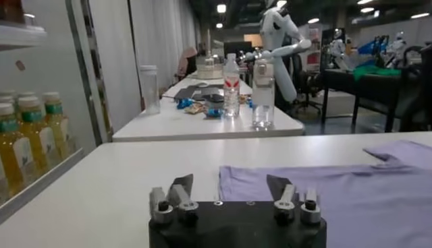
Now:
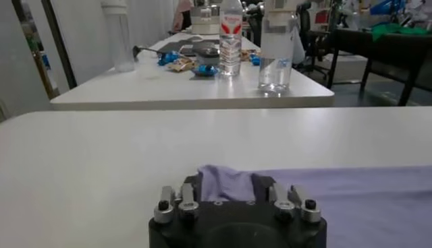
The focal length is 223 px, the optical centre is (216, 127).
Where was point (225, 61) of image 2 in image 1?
[228, 106]
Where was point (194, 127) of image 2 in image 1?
[211, 150]
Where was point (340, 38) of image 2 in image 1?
[328, 78]
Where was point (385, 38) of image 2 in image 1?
[365, 79]
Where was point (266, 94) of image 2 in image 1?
[257, 129]
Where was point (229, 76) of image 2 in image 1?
[232, 116]
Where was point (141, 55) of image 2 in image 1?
[162, 101]
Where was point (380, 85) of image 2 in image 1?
[370, 118]
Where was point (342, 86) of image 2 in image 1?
[335, 119]
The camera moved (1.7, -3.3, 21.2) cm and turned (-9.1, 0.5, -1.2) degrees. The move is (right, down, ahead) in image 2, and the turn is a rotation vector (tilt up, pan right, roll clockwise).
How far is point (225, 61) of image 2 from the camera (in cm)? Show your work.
Same point in image 1: (228, 106)
Lens distortion: small
Corrected for the turn = (228, 106) rotated by (9.1, -0.5, 1.2) degrees = (227, 70)
Parallax in y = 70 − 61 = 9 px, too small to triangulate
Estimated depth ≈ 59.7 cm
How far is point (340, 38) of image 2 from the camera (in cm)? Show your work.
Same point in image 1: (328, 78)
Lens distortion: small
Corrected for the turn = (328, 78) rotated by (9.1, -0.5, 1.2) degrees = (332, 42)
Parallax in x = 332 − 340 = -8 px, too small to triangulate
Estimated depth ≈ 257.5 cm
